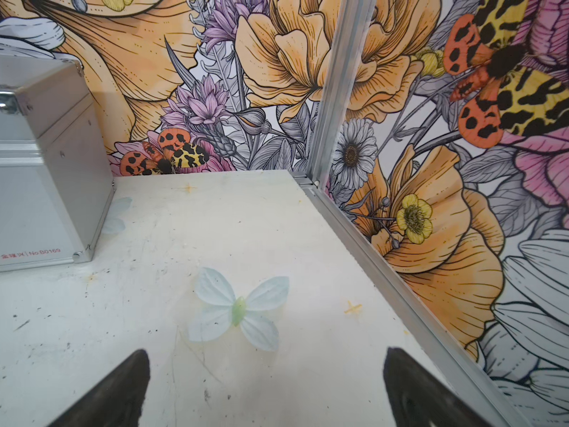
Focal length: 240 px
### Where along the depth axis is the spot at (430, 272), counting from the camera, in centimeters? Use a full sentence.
As far as I can tell, the spot at (430, 272) is 33.5 cm from the camera.

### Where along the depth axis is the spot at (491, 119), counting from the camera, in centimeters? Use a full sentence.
As far as I can tell, the spot at (491, 119) is 26.6 cm from the camera.

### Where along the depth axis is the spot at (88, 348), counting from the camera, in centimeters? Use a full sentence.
As far as I can tell, the spot at (88, 348) is 18.5 cm from the camera.

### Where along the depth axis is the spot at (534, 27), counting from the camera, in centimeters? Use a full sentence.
As far as I can tell, the spot at (534, 27) is 23.5 cm from the camera.

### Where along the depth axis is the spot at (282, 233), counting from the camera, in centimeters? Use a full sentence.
As far as I can tell, the spot at (282, 233) is 34.3 cm from the camera.

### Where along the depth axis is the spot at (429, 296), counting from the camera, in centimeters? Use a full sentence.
As far as I can tell, the spot at (429, 296) is 33.8 cm from the camera.

